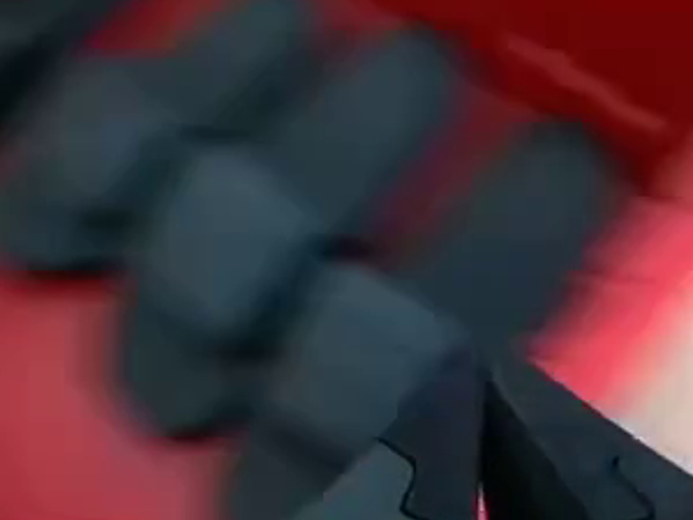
Depth check: which is nearer the camera, the spot at pixel (567, 65) or the spot at pixel (220, 24)?
a. the spot at pixel (220, 24)
b. the spot at pixel (567, 65)
b
camera to the spot at pixel (456, 3) distance pls
a. 187.7 centimetres
b. 39.0 centimetres
c. 85.6 centimetres
d. 411.6 centimetres
b
How far into the scene is the spot at pixel (613, 151), counting from the camera?
a. 37.8 centimetres
b. 99.5 centimetres
c. 61.3 centimetres
a
